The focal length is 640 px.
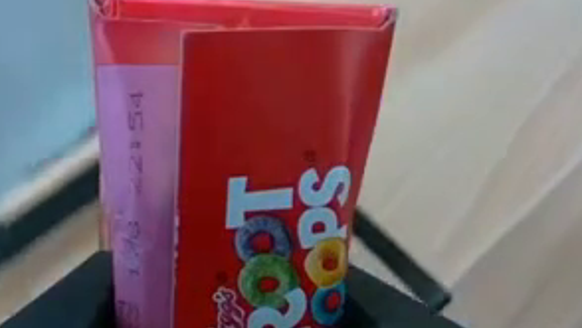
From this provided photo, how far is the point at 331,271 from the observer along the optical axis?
0.269 feet

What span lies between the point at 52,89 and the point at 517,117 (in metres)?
1.351

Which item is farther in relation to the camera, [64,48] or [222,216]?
[64,48]

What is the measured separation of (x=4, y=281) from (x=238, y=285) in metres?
0.389

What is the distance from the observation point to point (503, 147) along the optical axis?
13.51 inches

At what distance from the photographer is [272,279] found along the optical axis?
0.079 meters

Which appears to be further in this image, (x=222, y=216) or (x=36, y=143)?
(x=36, y=143)

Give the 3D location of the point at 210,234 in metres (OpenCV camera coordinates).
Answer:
(-0.010, 0.008, 0.075)

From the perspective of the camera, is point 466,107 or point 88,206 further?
point 88,206

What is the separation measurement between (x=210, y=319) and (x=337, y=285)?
0.67 inches

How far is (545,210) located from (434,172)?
208 millimetres

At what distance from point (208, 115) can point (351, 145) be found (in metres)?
0.018

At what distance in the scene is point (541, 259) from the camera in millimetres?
483

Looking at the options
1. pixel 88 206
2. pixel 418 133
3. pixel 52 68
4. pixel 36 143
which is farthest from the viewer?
pixel 52 68

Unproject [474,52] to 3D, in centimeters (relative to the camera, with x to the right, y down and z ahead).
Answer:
(9.6, -6.0, 37.1)

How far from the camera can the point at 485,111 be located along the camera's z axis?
0.353 m

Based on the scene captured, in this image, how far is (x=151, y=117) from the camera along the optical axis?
0.243 ft

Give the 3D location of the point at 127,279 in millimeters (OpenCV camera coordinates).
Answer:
(-21, 15, 79)

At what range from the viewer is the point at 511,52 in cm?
37.5

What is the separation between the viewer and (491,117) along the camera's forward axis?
0.351 m

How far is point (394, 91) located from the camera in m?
0.350

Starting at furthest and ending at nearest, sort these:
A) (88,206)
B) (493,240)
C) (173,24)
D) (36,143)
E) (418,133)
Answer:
1. (36,143)
2. (88,206)
3. (418,133)
4. (493,240)
5. (173,24)

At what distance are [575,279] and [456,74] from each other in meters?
0.202
